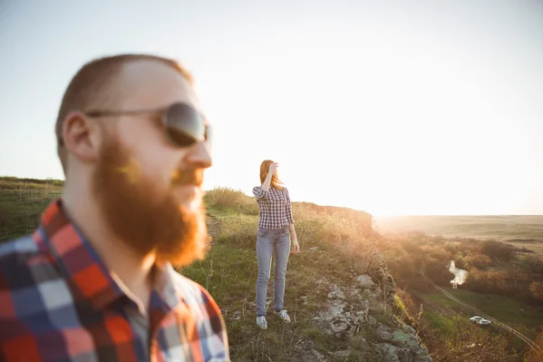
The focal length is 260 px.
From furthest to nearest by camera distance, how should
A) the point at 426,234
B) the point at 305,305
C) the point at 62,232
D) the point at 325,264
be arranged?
1. the point at 426,234
2. the point at 325,264
3. the point at 305,305
4. the point at 62,232

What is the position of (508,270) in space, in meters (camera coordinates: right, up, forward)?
(33.56, -12.75, 37.26)

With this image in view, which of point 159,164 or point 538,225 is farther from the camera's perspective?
point 538,225

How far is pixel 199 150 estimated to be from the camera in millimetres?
1057

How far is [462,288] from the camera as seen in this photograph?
35939 mm

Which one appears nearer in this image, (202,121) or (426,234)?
(202,121)

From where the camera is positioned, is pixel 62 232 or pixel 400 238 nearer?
pixel 62 232

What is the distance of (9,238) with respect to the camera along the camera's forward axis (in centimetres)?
700

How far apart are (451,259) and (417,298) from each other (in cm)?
2102

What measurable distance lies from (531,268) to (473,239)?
60.3 feet

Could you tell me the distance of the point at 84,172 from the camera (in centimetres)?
89

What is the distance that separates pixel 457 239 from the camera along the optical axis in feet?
188

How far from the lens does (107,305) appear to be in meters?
0.79

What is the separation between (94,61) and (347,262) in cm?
822

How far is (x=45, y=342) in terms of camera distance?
626 millimetres

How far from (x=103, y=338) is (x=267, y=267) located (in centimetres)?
397

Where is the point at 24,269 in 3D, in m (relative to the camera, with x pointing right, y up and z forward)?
(-0.66, -0.23, 0.69)

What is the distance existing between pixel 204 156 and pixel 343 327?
5.18m

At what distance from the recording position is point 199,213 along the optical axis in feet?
3.56

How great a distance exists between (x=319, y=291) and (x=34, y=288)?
20.4 ft

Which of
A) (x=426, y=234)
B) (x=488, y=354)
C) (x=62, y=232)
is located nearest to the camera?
(x=62, y=232)

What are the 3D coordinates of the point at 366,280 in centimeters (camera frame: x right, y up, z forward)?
(260, -273, 718)

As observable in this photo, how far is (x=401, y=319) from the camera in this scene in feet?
20.6
